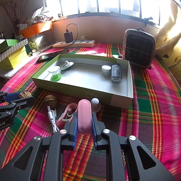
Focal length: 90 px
Q1. Compute the depth of the point at <98, 136> in camera coordinates. Measure in inches.
A1. 2.9 in.

Q2. How far does the camera sit from the pink capsule-shaped case located at <84, 115>, in inches?
A2. 4.2 in.

Q3. In three-dimensional space, how far apart are the pink capsule-shaped case located at <84, 115> and the point at <89, 78>, in inches?
A3. 5.4 in.

Q4. Depth reading at the point at <39, 118>, in inches?
A4. 5.9 in.

Q5. Give me the depth of the point at <116, 104>. Measure in inches.
A5. 6.3 in.

Q6. Could you tell me how far apart the point at <116, 104> and the point at <98, 136> really are, in inches?
A6. 3.8 in.

